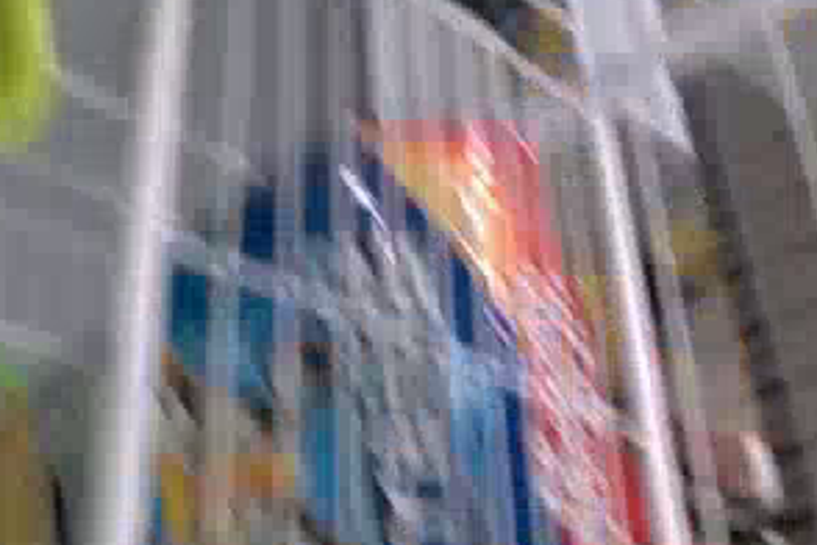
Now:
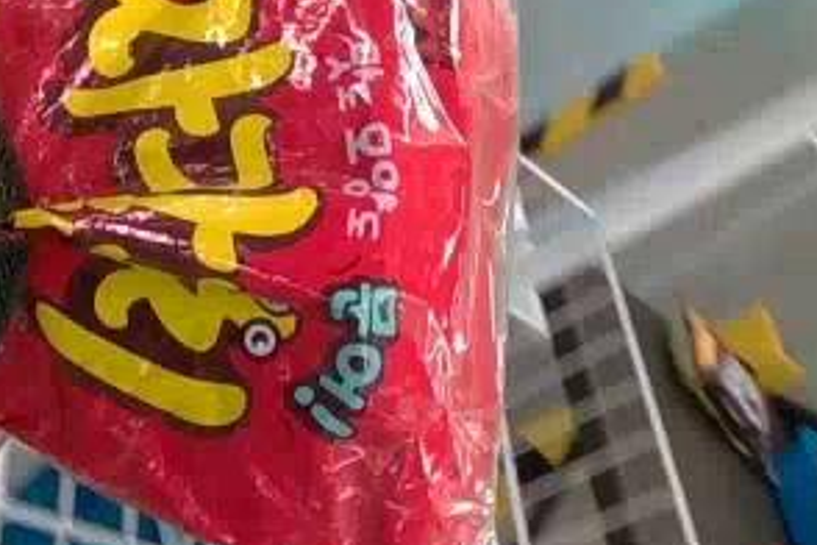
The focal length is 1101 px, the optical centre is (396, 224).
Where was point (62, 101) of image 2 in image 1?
moved
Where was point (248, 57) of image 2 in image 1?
moved
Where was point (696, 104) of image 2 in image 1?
out of view
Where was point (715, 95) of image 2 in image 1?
out of view
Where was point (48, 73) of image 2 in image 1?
moved
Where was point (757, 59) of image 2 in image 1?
out of view
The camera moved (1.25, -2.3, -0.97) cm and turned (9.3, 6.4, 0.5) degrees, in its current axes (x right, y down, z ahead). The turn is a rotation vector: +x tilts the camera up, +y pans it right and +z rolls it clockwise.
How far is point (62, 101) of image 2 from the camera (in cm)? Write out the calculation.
Same point in image 1: it moved, so can't triangulate
Estimated depth ≈ 15.9 cm
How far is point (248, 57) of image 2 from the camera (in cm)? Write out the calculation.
Same point in image 1: it moved, so can't triangulate
Estimated depth ≈ 15.7 cm
